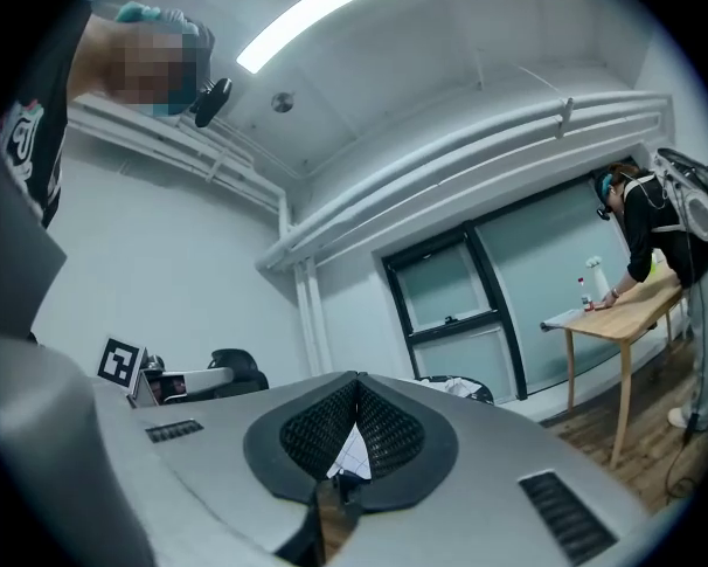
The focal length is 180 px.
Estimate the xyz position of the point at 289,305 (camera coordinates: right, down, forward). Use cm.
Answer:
(-74.4, 25.5, 195.1)

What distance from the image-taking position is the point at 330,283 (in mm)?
1857

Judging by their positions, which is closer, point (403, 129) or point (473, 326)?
point (473, 326)

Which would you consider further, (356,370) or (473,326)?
(356,370)

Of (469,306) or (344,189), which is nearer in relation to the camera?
(469,306)

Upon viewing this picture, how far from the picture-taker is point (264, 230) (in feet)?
6.583

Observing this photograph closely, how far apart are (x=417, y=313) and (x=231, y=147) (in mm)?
2491

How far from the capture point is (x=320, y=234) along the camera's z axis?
1.506 metres

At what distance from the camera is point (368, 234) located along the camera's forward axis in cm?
165.7

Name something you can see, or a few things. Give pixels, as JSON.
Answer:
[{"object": "cloth", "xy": [351, 453]}]

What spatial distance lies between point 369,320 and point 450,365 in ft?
2.862

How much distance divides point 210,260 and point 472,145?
2.308 meters

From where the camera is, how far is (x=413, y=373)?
4.905 feet

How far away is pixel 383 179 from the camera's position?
105.4cm

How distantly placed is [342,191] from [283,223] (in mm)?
708

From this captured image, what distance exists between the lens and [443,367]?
145.5cm

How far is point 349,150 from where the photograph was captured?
5.833ft

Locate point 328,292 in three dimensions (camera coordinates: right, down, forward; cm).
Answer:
(-26.6, 9.9, 185.1)
